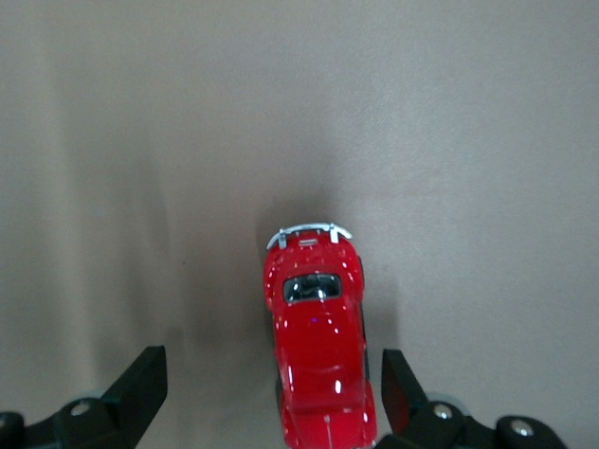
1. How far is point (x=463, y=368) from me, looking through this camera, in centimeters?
18.1 cm.
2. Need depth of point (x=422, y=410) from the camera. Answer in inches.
4.1 in.
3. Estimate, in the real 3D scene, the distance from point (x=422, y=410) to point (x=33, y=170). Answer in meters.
0.200 m.
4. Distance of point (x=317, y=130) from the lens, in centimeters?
17.3 cm.
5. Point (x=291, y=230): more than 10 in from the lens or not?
Nope.
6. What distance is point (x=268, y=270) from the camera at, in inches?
6.2 in.
